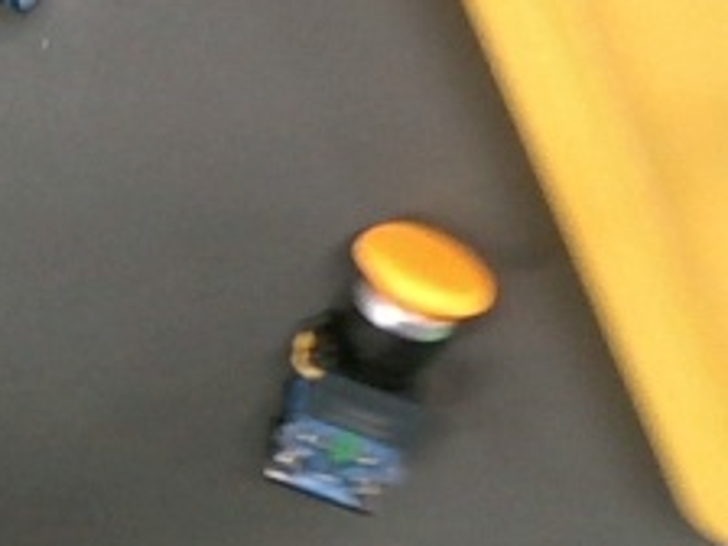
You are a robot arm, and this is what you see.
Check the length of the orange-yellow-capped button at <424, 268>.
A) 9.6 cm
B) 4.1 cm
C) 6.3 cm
B) 4.1 cm
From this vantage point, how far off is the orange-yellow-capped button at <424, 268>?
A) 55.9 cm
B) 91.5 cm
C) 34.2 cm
C) 34.2 cm
